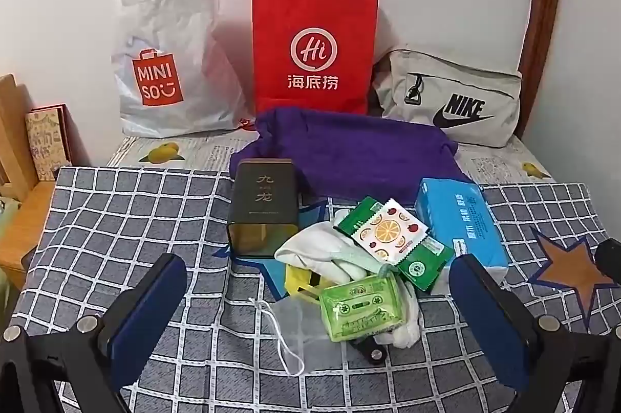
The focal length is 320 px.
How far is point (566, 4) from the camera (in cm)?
54.1
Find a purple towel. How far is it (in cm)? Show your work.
Location: (355, 152)
Edges: (242, 147), (467, 175)
Apparent size = √((467 - 242)² + (175 - 147)²) = 227 px
Actual size ≈ 35.7 cm
Depth = focal length × actual size / apparent size = 320 × 35.7 / 227 = 50.3 cm
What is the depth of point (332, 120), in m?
0.61
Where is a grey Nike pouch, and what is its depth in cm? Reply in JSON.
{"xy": [452, 98], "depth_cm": 58.5}
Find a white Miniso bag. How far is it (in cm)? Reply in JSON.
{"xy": [166, 57], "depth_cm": 44.5}
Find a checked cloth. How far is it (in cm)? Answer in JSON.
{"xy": [130, 221], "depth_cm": 37.9}
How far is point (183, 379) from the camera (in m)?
0.22
